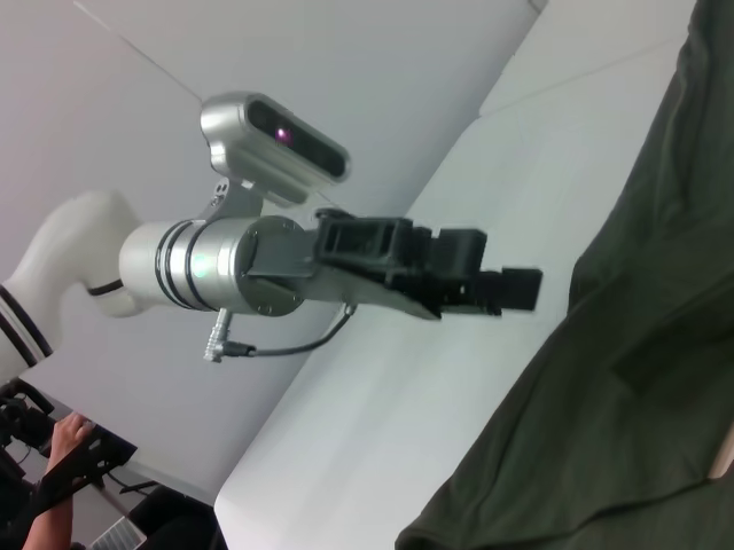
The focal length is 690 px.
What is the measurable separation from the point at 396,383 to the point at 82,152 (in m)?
0.526

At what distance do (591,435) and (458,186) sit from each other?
509 mm

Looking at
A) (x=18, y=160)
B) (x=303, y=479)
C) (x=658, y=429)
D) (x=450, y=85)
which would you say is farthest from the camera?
(x=450, y=85)

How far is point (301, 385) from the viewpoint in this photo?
0.877 m

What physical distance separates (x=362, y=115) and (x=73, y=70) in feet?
1.228

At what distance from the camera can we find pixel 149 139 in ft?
2.980

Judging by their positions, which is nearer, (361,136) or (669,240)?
(669,240)

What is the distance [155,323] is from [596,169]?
602 millimetres

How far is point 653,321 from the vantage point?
381 mm

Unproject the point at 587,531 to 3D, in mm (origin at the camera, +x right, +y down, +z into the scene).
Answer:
(103, 121, 336)

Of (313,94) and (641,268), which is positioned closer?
(641,268)

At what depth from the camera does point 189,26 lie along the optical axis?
2.957 feet

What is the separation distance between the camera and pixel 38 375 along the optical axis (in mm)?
878

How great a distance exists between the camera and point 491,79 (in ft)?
3.340

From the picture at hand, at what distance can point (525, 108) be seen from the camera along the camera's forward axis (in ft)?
2.644

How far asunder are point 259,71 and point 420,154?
0.252m

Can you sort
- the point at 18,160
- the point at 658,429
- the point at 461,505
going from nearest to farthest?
the point at 658,429 < the point at 461,505 < the point at 18,160

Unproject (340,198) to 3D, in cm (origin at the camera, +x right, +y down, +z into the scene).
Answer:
(-4.8, -11.3, 99.1)

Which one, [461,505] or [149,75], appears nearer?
[461,505]

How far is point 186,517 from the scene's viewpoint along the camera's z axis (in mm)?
1734

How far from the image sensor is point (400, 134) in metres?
1.000

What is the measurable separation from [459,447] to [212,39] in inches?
26.01

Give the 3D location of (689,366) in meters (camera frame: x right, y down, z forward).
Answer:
(0.155, 0.043, 0.344)
